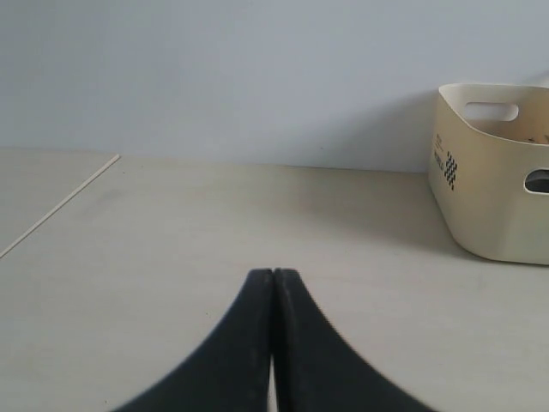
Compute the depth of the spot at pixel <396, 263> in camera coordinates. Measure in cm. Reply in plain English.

The spot at pixel <396, 263> lies at roughly 46.6 centimetres from the camera.

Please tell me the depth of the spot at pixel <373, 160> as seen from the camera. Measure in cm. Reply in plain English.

The estimated depth of the spot at pixel <373, 160> from the camera is 67.6 centimetres.

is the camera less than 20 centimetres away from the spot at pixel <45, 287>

No.

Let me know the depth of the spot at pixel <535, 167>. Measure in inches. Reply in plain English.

The spot at pixel <535, 167> appears at a camera distance of 15.9 inches.

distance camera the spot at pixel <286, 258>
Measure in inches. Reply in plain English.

The spot at pixel <286, 258> has a depth from the camera of 18.7 inches.

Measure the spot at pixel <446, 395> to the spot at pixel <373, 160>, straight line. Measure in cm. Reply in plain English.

A string stretched from the spot at pixel <446, 395> to the spot at pixel <373, 160> would measure 40.7 centimetres.

